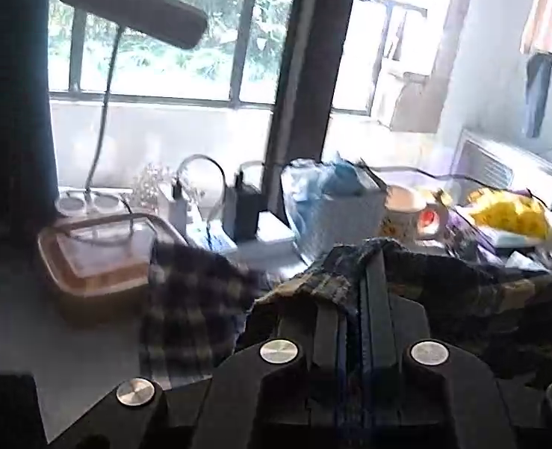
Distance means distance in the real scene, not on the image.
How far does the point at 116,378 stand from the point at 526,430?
1.324 ft

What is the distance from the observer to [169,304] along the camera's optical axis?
44.8 centimetres

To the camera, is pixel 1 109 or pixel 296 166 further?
pixel 296 166

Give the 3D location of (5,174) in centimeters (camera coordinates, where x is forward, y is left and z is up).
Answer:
(43.4, 29.5, 4.0)

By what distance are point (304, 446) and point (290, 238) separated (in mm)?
562

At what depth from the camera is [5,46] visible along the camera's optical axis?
1.221ft

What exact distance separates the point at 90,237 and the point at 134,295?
8.1 centimetres

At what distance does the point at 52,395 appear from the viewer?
0.362 metres

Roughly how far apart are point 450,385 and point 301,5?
621mm

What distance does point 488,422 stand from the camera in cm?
6.5

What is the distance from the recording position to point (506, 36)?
6.234 ft

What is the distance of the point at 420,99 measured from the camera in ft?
7.475

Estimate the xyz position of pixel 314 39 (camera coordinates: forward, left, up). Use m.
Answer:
(0.594, -0.049, 0.254)

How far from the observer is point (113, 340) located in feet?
1.459

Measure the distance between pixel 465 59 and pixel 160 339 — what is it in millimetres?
2316

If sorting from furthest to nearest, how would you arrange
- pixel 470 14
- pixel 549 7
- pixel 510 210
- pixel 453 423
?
pixel 470 14 > pixel 549 7 > pixel 510 210 > pixel 453 423

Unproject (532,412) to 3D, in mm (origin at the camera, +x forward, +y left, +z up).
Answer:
(70, -45, -37)

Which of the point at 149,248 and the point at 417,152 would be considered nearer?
the point at 149,248

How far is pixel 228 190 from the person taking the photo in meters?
0.595

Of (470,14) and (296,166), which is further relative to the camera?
(470,14)

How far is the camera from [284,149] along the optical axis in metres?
0.672

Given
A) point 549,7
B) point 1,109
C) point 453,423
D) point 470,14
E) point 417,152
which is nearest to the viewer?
point 453,423

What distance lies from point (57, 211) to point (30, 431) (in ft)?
0.901
